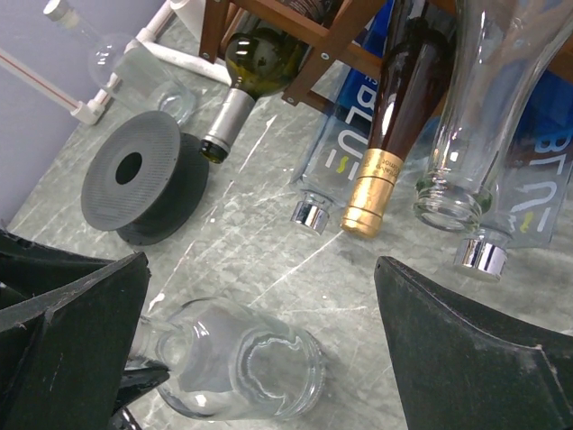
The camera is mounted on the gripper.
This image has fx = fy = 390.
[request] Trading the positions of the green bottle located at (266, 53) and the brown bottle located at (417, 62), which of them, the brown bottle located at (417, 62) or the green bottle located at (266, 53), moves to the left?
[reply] the brown bottle
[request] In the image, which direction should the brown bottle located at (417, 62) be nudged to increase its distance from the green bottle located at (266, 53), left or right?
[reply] right
